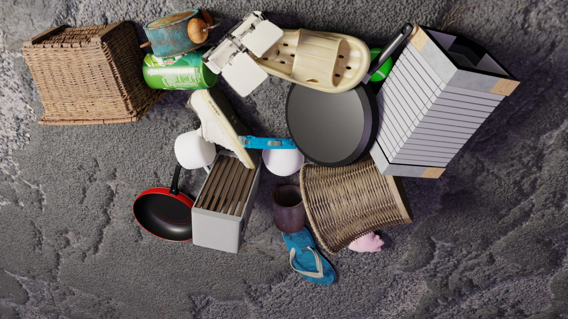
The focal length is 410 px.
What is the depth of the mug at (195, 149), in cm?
103.2
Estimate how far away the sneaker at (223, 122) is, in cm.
97.8
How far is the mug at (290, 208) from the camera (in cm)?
110.9
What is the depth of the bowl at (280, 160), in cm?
103.5
